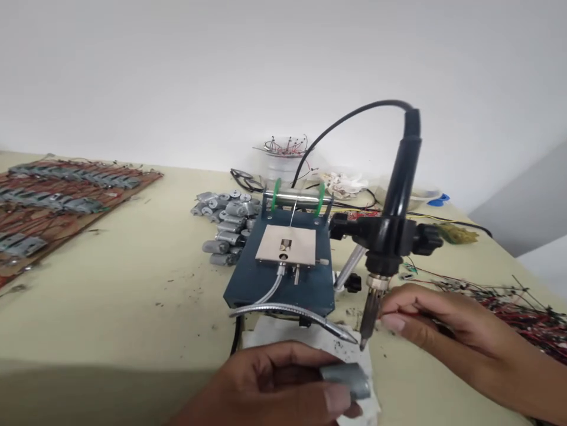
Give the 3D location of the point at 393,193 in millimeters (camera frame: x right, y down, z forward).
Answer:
(73, -17, 126)

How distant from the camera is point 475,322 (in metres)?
0.134

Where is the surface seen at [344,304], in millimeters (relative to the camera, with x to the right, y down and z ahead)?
(82, 162, 257)

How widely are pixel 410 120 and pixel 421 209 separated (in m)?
0.416

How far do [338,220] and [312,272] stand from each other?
10.1 centimetres

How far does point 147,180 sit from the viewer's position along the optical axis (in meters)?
0.479

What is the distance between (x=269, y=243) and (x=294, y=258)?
38 mm

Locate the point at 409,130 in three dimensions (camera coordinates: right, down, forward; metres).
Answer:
(0.086, -0.074, 0.128)

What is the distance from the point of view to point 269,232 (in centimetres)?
23.8

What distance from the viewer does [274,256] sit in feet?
0.688

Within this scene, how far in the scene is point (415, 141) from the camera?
12.6cm

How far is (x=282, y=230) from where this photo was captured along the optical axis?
243 mm

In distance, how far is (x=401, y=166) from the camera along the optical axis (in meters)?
0.125

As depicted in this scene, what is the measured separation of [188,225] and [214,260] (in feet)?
0.450

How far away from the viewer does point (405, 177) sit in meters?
0.124

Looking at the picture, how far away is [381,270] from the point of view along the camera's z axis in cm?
12.2
